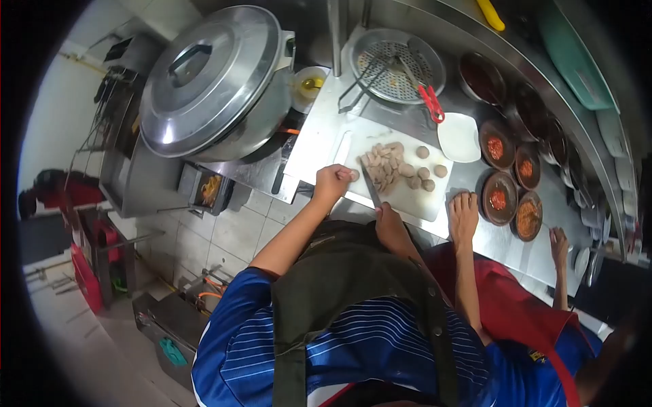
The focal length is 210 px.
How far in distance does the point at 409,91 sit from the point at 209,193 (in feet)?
3.580

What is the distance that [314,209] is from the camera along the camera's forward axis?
42.7 cm

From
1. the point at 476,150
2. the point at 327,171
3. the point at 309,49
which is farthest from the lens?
the point at 309,49

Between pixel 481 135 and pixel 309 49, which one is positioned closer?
pixel 481 135

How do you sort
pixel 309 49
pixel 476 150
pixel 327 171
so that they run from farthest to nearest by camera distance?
1. pixel 309 49
2. pixel 476 150
3. pixel 327 171

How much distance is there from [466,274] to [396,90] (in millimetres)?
514

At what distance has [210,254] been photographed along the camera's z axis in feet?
5.064

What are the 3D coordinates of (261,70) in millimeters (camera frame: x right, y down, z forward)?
(-171, -306, 375)

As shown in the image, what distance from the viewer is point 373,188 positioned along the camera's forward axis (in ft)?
1.677

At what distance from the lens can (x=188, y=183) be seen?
3.024 feet

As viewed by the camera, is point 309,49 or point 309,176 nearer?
point 309,176

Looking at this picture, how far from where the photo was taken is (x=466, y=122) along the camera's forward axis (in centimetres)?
50.0

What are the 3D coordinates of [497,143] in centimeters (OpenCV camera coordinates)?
(50.4, -19.9, 49.6)

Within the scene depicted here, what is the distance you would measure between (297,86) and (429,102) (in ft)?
1.806

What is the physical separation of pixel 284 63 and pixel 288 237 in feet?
1.294

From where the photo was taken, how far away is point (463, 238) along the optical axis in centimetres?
48.4

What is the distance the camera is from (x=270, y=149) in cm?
79.8

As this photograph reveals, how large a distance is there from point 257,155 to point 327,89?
0.425 meters

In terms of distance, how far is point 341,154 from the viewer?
0.530 metres

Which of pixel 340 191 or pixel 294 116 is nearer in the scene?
pixel 340 191

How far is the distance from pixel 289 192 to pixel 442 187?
21.76 inches

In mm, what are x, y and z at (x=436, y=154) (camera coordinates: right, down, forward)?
(272, -143, 516)

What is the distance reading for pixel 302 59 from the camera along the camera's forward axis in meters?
0.731
